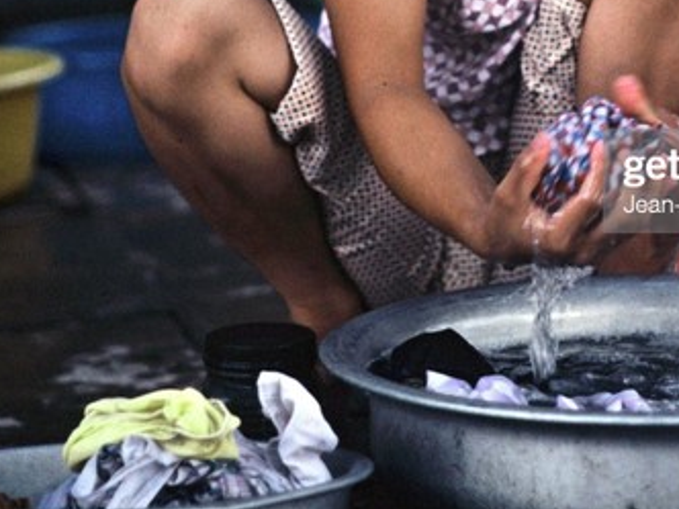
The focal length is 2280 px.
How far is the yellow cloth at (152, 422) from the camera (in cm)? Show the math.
Opposite edges: (68, 435), (239, 424)
Real size ~ 16.8 cm
Size in the image = sqrt((239 - 68)**2 + (435 - 424)**2) = 171 px
Distance = focal length * real size / size in the image = 2280 * 16.8 / 171 = 224.0 cm
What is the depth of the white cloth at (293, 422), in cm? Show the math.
Opposite edges: (282, 373), (320, 485)
Real size ~ 11.9 cm
Size in the image = sqrt((320 - 282)**2 + (485 - 373)**2) = 118 px
Distance = focal length * real size / size in the image = 2280 * 11.9 / 118 = 229.9 cm
